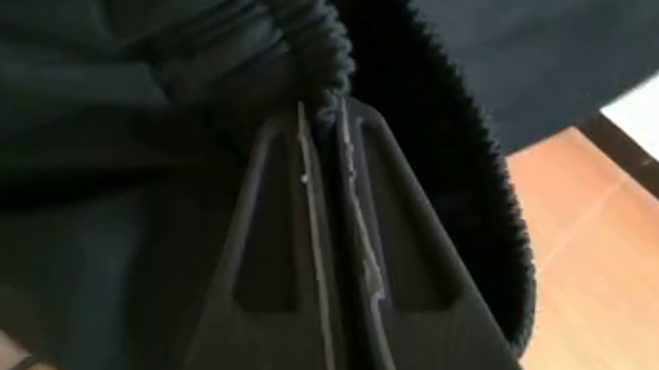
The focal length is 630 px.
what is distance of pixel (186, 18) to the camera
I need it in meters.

Around 0.117 m.

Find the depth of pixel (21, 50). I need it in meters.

Looks like 0.120 m.

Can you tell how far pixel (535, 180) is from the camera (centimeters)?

Somewhere near 146.3 cm.

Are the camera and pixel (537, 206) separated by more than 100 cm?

Yes

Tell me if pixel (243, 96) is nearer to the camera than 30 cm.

Yes

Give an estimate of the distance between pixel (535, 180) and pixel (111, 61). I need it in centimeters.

About 143.5 cm apart.

